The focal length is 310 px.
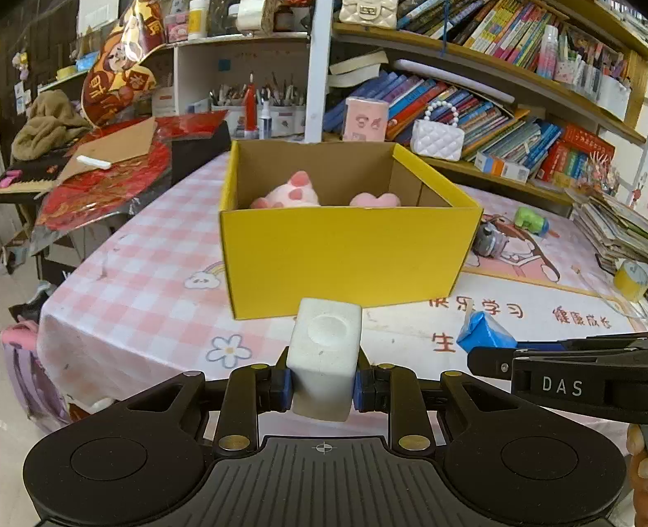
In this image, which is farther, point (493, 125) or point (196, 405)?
point (493, 125)

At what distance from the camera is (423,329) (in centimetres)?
29.2

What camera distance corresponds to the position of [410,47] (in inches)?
23.64

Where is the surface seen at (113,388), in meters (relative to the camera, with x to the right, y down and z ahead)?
(-0.251, 0.144, 0.280)

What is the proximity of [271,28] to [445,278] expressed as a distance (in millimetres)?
673

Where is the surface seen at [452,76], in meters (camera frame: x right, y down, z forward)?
(0.293, -0.435, 0.569)

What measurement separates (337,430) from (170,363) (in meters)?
0.153

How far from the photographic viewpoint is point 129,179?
0.498 metres

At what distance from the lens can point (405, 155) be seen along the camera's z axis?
0.393 meters

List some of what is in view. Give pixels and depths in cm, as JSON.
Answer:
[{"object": "open yellow cardboard box", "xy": [345, 258], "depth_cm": 26.2}, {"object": "white block", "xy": [326, 357], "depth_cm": 11.2}, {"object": "blue packet", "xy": [485, 334], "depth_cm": 17.3}]

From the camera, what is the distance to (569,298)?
0.354 metres

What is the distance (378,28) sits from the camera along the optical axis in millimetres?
510

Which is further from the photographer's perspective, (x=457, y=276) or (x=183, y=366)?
(x=457, y=276)

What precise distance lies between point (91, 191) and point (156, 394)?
60.3cm

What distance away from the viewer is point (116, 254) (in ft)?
1.135

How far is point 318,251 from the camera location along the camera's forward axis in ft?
0.825

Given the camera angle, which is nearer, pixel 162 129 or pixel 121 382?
pixel 121 382

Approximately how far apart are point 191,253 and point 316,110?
0.452 meters
